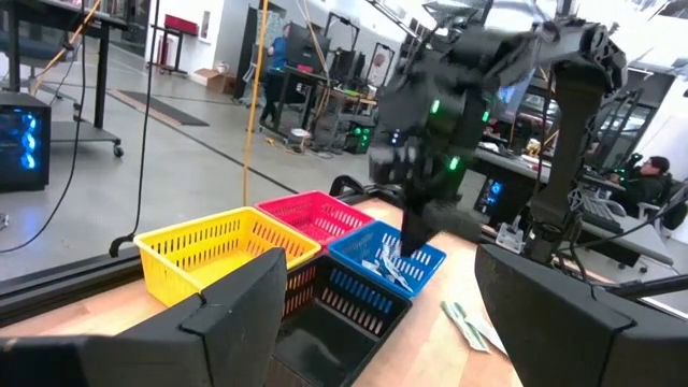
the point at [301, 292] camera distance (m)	0.4
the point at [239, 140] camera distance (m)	3.5
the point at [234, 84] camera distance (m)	4.9
